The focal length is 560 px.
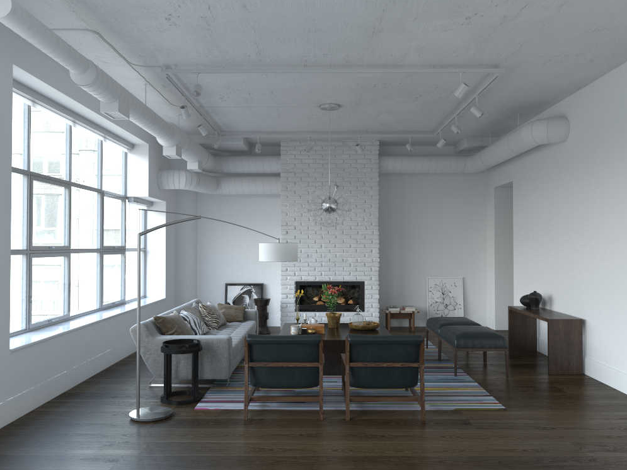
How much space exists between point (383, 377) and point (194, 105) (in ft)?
13.3

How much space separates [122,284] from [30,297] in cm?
1565

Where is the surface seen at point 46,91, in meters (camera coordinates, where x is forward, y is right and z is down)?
(5.43, -2.58, -1.39)

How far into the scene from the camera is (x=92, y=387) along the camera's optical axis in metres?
5.69

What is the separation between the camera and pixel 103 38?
15.8 feet

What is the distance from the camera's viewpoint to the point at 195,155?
8133 mm

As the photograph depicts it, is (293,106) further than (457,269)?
No

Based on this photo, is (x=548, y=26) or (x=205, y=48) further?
(x=205, y=48)

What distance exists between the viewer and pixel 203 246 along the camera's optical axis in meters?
10.0

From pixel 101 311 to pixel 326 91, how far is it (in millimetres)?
3959

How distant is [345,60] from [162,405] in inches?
143

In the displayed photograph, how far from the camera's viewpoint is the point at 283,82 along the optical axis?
611 centimetres

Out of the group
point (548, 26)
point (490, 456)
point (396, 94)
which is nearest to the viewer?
point (490, 456)

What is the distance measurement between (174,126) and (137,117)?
1.31 m

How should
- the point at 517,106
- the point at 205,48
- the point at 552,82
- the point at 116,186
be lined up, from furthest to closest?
the point at 116,186
the point at 517,106
the point at 552,82
the point at 205,48

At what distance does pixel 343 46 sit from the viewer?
5.02 meters

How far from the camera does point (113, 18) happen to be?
14.5 ft

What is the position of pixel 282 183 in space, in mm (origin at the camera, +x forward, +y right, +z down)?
(9423, -521, -866)

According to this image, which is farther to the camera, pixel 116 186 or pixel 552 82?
pixel 116 186

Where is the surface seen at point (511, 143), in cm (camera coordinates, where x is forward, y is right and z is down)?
(741, 264, -121)

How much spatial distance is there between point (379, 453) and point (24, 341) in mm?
3222

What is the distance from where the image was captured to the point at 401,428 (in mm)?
4396

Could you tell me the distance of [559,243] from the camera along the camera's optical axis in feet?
22.8
